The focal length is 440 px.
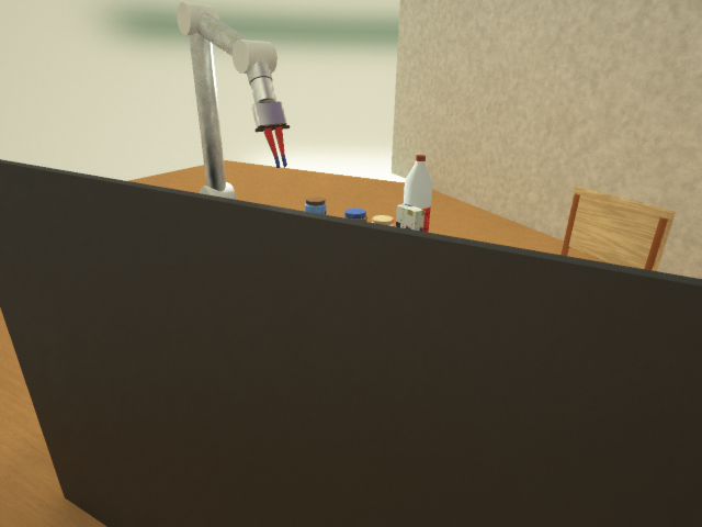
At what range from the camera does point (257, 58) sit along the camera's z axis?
3.643 feet

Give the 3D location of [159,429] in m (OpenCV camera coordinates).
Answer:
(-0.429, 0.372, 0.976)

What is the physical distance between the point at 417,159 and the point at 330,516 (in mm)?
980

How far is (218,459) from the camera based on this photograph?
0.904m

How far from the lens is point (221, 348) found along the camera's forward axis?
77.4 centimetres

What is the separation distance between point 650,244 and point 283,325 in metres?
1.604

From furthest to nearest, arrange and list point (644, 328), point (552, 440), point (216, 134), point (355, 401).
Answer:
point (216, 134) → point (355, 401) → point (552, 440) → point (644, 328)

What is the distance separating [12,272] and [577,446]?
4.000 ft

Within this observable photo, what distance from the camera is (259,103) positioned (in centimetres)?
111.4

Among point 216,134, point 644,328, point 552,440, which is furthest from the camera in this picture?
point 216,134

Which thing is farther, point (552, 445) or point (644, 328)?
point (552, 445)

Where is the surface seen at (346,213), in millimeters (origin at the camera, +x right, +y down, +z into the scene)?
(-16, -160, 1399)

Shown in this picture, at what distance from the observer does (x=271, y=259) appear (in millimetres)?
646

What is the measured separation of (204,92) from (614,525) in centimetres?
132.6

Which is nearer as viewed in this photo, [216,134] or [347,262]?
[347,262]

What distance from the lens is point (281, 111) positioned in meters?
1.129

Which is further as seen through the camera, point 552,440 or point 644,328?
point 552,440

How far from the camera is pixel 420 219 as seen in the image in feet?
4.229

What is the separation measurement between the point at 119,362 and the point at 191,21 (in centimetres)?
89.8

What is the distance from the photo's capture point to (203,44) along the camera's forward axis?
122.0 centimetres

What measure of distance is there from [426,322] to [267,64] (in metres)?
0.881

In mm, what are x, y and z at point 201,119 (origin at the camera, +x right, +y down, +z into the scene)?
(-445, -429, 1296)

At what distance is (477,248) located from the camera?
0.495 m
